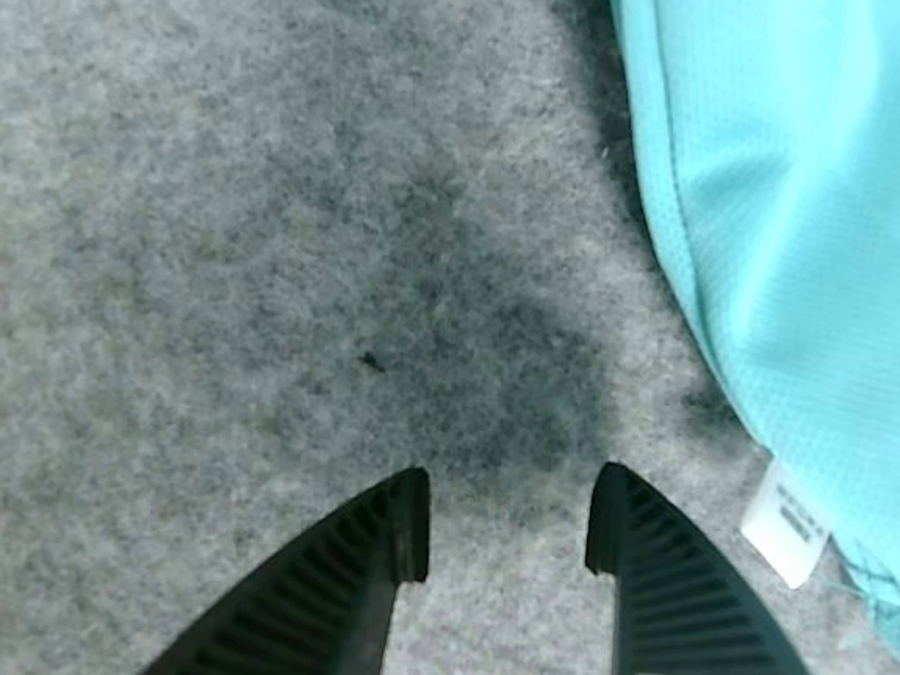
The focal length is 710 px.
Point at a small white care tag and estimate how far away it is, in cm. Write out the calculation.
Position in the image: (781, 522)
Edge pixels: (756, 494), (816, 562)
Apparent size = sqrt((816 - 756)^2 + (562 - 494)^2) = 91 px
Real size ≈ 1.7 cm
Depth = focal length * real size / apparent size = 710 * 1.7 / 91 = 13.3 cm
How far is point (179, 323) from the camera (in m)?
0.131
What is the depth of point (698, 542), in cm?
10.2
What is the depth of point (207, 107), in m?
0.132
